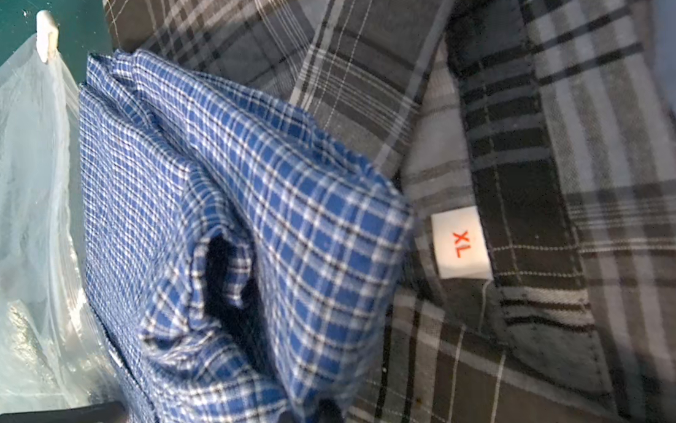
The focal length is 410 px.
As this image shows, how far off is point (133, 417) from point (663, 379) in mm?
250

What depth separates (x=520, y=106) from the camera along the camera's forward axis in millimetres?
133

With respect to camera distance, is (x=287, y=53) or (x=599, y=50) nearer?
(x=599, y=50)

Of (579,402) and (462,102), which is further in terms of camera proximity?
(462,102)

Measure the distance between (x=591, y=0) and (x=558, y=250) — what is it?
64mm

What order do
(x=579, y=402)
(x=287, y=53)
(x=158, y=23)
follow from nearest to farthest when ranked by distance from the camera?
(x=579, y=402) → (x=287, y=53) → (x=158, y=23)

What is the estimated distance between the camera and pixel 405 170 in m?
0.15

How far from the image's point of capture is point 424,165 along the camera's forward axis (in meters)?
0.14

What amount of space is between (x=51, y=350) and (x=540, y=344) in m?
0.35

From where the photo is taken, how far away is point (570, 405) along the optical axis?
111mm

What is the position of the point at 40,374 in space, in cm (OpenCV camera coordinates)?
(-25.4, 12.9, 32.1)

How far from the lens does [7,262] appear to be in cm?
34.1

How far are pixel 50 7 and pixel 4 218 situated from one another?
0.592 ft

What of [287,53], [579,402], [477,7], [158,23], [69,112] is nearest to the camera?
[579,402]

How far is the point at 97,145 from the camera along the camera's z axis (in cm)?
17.4

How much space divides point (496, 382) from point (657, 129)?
0.240 feet

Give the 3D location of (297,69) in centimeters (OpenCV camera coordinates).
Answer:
(-1.8, -5.4, 16.8)

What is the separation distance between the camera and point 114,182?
0.17 m

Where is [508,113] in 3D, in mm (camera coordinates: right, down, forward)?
(51, -28, 135)

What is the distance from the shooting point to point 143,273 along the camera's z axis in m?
0.17

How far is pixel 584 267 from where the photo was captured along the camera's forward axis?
12.4 centimetres

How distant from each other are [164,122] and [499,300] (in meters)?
0.13
